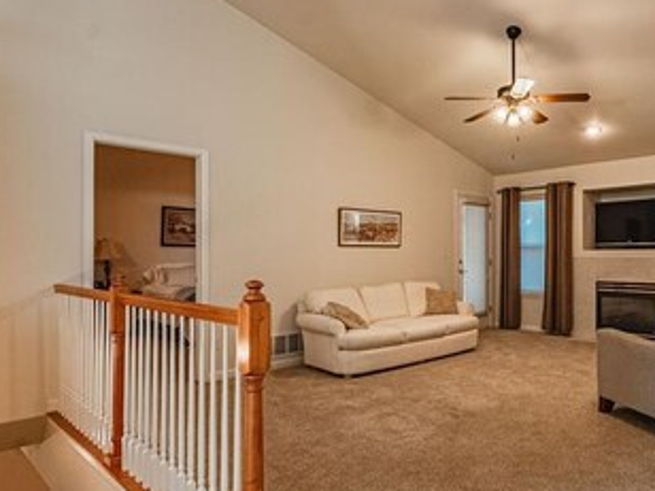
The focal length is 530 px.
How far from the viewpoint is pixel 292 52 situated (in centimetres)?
545

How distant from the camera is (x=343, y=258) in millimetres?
5858

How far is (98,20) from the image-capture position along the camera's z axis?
444 centimetres

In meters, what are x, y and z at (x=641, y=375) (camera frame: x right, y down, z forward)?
(1.95, 0.81, 2.95)

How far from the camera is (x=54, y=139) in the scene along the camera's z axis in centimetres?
424

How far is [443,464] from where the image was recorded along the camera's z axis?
2.71m

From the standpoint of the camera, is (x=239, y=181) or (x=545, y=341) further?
(x=545, y=341)

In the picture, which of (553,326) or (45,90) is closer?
(45,90)

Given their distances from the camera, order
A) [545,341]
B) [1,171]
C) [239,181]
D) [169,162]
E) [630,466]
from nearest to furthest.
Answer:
[630,466] → [1,171] → [239,181] → [545,341] → [169,162]

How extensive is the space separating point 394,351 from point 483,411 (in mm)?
1510

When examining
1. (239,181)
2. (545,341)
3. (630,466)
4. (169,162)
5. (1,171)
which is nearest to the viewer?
(630,466)

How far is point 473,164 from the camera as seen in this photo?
7.15m

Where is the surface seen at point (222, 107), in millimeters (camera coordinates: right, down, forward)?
(-849, -1215, 5015)

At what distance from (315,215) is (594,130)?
302 cm

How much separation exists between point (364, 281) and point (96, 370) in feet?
10.6

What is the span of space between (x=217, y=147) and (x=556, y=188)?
4.20 metres

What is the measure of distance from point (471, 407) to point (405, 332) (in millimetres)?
1453

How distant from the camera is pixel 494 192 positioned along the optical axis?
24.3 ft

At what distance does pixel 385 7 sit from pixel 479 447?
3474 millimetres

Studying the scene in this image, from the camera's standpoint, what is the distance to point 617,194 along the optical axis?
6164mm

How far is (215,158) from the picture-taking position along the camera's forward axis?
4.98 m

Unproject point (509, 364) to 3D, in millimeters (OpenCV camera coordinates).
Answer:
(1853, 1199, 5020)
